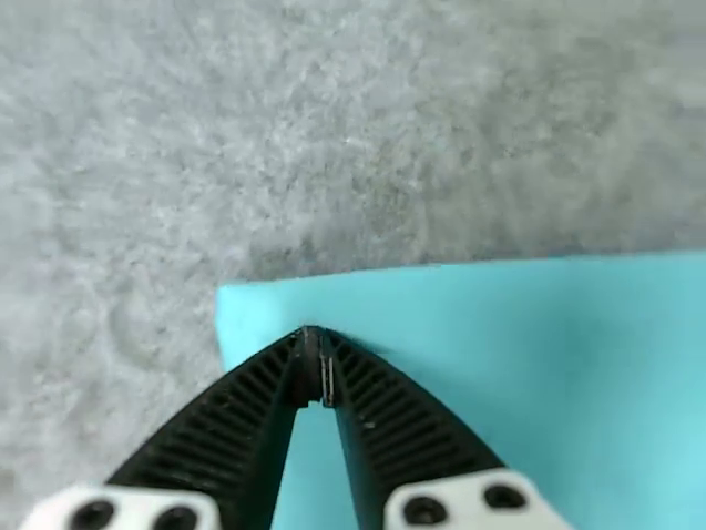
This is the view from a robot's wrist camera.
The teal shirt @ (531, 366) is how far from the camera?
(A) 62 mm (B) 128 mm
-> (B) 128 mm
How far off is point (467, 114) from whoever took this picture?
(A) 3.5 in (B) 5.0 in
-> (B) 5.0 in
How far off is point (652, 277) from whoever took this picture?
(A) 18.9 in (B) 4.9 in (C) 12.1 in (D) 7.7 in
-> (B) 4.9 in
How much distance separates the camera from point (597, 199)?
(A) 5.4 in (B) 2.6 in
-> (A) 5.4 in
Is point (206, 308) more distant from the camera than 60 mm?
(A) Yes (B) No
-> (A) Yes
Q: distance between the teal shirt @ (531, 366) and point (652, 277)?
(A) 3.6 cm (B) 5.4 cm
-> (A) 3.6 cm
